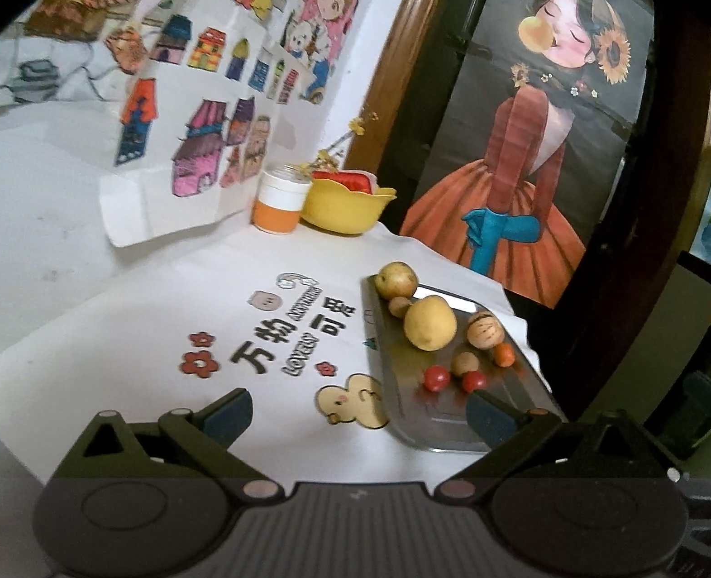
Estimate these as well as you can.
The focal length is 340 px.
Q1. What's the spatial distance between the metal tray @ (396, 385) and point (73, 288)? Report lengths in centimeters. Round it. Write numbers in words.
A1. Thirty centimetres.

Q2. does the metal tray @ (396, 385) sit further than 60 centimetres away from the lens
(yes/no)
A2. No.

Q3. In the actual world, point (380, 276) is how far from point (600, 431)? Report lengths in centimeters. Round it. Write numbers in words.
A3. Thirty-six centimetres.

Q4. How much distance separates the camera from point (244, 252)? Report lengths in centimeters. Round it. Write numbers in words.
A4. Forty-four centimetres.

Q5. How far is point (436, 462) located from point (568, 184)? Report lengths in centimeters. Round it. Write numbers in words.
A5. Ninety-nine centimetres.

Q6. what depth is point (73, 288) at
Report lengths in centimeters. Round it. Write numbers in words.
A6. Twenty-two centimetres.

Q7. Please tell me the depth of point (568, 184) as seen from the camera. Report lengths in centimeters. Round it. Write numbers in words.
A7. Eighty-five centimetres.

